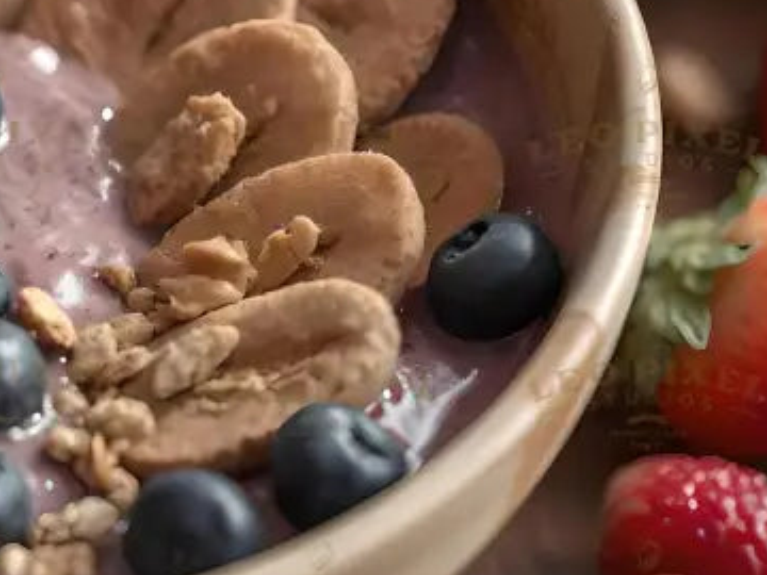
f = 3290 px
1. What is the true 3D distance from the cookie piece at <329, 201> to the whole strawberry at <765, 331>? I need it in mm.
approximately 56 mm
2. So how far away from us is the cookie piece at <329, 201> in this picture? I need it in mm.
approximately 329 mm
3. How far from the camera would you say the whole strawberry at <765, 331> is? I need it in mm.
approximately 352 mm
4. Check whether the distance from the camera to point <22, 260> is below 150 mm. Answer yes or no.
no
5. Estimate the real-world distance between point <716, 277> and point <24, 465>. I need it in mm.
approximately 89 mm
